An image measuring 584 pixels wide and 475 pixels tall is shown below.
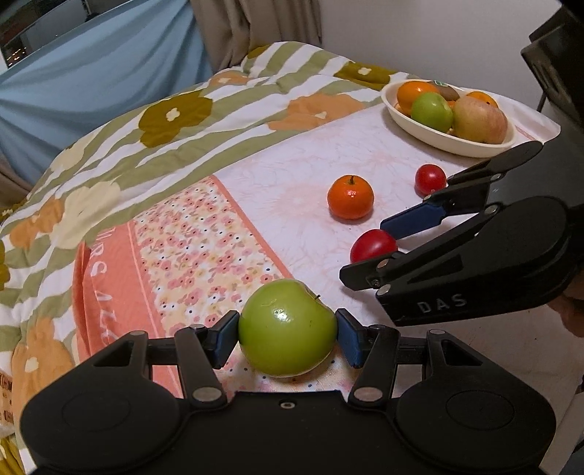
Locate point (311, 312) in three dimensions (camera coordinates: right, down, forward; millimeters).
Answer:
(9, 36, 128)

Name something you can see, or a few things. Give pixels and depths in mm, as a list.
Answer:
- green apple [287, 328]: 122 mm
- cream bowl [417, 127]: 266 mm

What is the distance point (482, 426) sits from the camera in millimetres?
39

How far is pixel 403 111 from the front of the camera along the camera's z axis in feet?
1.05

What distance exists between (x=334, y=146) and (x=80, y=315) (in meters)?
0.31

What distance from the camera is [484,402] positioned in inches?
1.82

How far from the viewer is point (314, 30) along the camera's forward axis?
1.18 m

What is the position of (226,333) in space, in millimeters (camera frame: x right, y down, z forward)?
(-30, 44, 117)

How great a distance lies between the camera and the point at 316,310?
0.427ft

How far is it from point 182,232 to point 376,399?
23.6 centimetres

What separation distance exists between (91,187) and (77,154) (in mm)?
330

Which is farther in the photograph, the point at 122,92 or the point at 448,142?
the point at 122,92

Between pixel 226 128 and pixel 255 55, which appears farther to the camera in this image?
pixel 255 55

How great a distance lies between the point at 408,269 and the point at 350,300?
0.08m

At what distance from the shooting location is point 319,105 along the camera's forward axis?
73.5 cm

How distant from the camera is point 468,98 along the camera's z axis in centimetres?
23.9

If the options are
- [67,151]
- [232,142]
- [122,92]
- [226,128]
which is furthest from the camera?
[122,92]

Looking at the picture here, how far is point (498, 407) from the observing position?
4.2 centimetres
